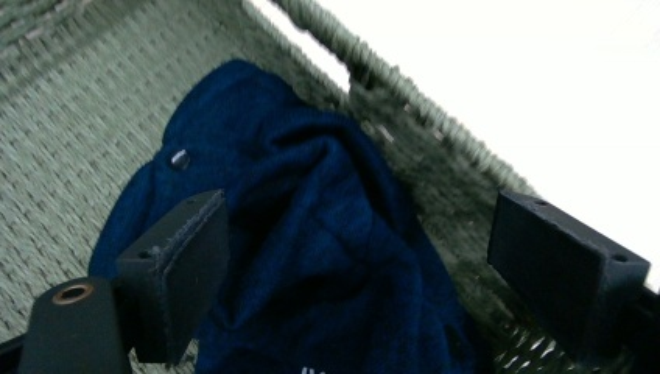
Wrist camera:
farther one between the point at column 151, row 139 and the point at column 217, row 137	the point at column 151, row 139
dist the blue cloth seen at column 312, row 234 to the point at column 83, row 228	16.2 centimetres
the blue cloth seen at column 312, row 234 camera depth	16.4 centimetres
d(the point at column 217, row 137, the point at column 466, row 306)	17.5 centimetres
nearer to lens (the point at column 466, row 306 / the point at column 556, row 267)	the point at column 556, row 267
